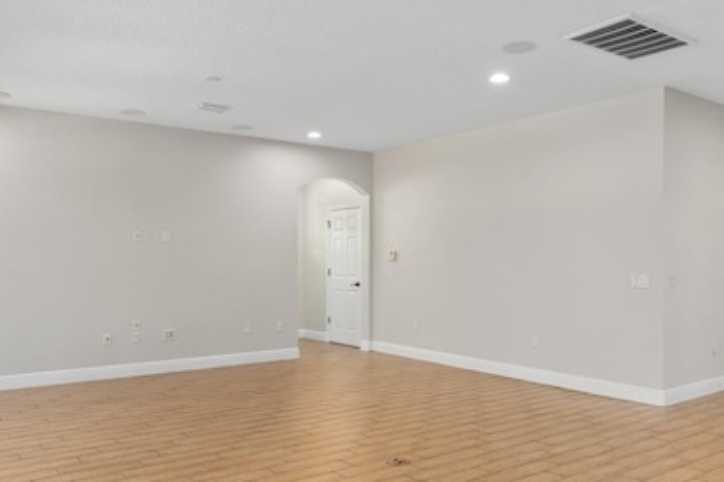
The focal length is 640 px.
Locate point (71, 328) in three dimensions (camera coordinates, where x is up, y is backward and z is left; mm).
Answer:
(-948, -6866, 3102)

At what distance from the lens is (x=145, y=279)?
7.35 metres

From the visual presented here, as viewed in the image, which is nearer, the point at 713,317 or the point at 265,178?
the point at 713,317

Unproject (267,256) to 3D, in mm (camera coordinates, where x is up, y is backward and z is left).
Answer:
(-210, -8285, 1214)

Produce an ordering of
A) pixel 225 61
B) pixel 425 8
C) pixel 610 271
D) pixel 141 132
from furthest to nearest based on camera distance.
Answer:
1. pixel 141 132
2. pixel 610 271
3. pixel 225 61
4. pixel 425 8

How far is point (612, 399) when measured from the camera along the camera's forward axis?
19.4 feet

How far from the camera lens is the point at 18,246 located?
6646 millimetres

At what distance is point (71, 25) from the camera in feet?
14.5

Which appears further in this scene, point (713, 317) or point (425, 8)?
point (713, 317)

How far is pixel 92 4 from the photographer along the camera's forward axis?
13.4 feet

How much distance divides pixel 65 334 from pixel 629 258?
5815 millimetres

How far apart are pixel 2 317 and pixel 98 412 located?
1815mm

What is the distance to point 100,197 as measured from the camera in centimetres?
711

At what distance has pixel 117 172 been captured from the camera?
724 centimetres

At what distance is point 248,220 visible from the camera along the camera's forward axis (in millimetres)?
8147

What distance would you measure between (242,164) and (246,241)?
37.7 inches

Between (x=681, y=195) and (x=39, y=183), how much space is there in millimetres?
6403

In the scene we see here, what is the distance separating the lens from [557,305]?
6602mm

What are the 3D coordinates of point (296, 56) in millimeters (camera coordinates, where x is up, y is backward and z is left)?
(1402, -4977, 497)

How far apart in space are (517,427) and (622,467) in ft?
3.57

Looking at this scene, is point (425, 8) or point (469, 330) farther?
point (469, 330)

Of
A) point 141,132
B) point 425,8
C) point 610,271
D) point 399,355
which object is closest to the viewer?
point 425,8

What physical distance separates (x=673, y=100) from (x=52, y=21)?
200 inches
